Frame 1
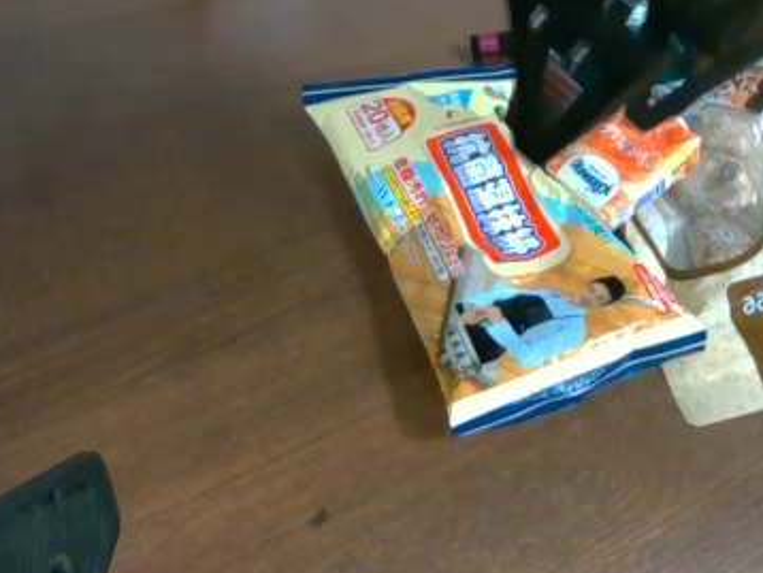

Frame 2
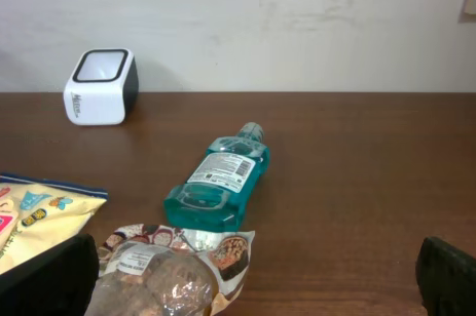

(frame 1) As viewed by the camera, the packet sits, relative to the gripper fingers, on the right.
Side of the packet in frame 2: left.
